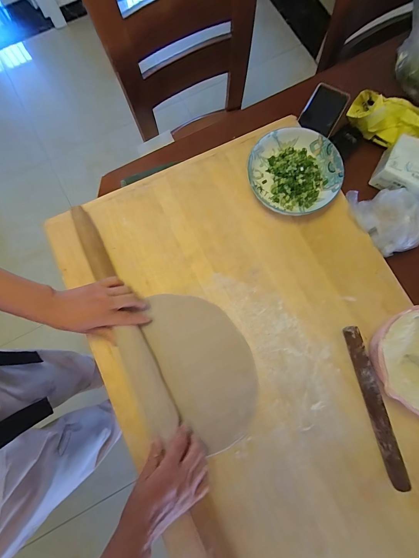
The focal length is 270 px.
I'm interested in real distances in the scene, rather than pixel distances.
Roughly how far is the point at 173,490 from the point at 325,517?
0.812 feet

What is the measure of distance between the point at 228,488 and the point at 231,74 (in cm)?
109.0

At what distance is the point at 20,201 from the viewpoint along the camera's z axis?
1.370 m

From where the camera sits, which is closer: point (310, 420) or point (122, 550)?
point (122, 550)

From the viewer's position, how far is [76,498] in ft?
3.641

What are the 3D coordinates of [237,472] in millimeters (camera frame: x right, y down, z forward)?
(45, 308, 423)

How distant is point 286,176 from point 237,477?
0.530 m

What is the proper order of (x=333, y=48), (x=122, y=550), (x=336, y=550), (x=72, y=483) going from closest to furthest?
(x=122, y=550) < (x=336, y=550) < (x=72, y=483) < (x=333, y=48)

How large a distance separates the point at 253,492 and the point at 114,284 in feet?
1.284

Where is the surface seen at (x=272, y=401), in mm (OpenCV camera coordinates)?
(107, 208, 451)

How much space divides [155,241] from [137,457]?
1.199 feet

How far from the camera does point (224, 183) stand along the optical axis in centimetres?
53.0

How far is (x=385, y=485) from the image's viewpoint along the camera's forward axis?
42.1cm

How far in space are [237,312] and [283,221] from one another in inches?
7.64

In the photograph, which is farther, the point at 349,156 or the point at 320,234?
the point at 349,156

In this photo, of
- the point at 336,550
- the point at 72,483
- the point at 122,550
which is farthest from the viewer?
the point at 72,483

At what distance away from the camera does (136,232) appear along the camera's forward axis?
0.511 metres

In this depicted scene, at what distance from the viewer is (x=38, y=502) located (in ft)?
1.504

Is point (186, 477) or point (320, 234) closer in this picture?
point (186, 477)

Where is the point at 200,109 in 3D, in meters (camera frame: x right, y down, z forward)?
(-0.031, -0.601, 0.942)

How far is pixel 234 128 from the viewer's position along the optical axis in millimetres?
555

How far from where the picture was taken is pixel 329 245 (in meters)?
0.502

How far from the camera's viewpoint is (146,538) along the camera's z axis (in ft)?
1.087
